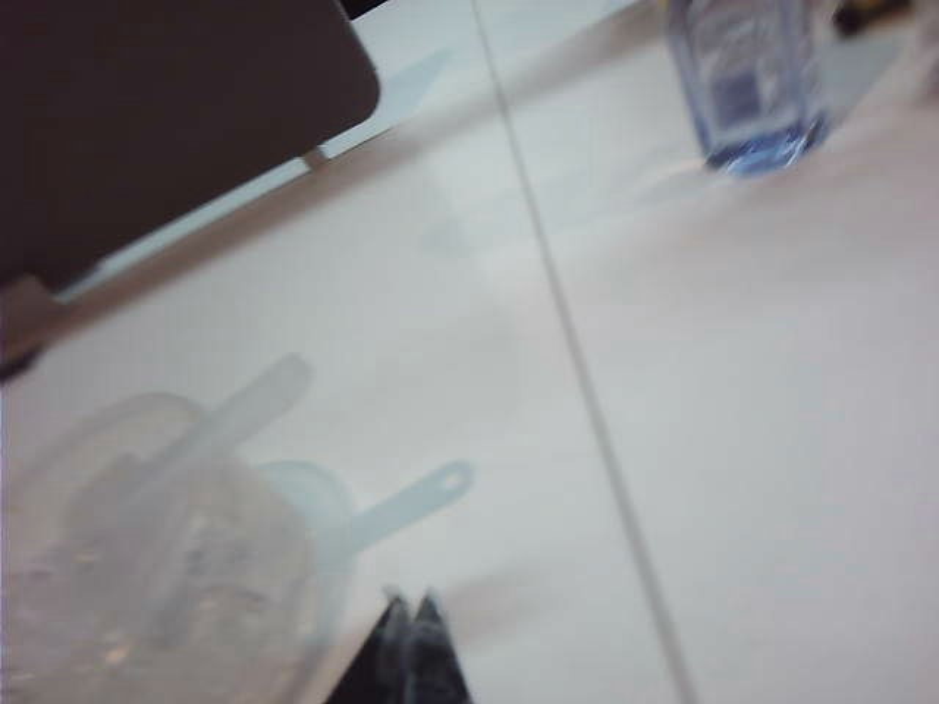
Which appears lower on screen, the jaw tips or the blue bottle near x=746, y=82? the jaw tips
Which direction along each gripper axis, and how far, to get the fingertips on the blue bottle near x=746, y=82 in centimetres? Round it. right by 13; up by 2; forward by 28
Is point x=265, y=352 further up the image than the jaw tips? yes
